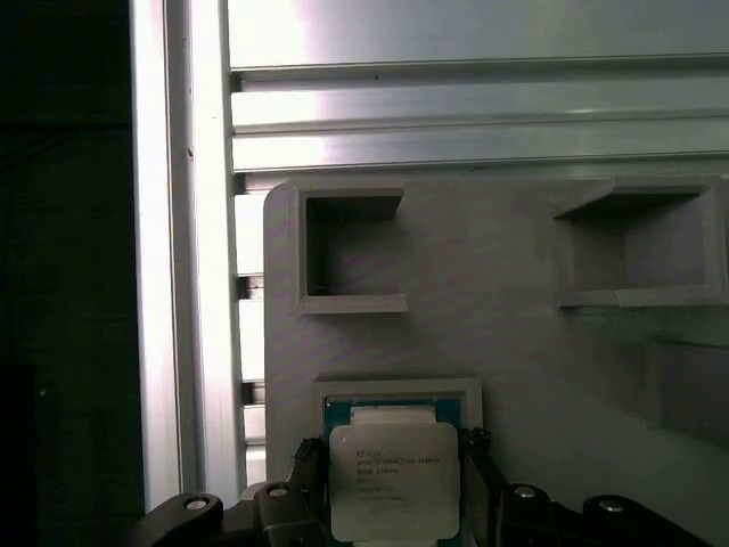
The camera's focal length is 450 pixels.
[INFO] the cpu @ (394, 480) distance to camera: 14 cm
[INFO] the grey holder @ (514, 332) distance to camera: 17 cm
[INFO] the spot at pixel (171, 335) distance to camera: 17 cm
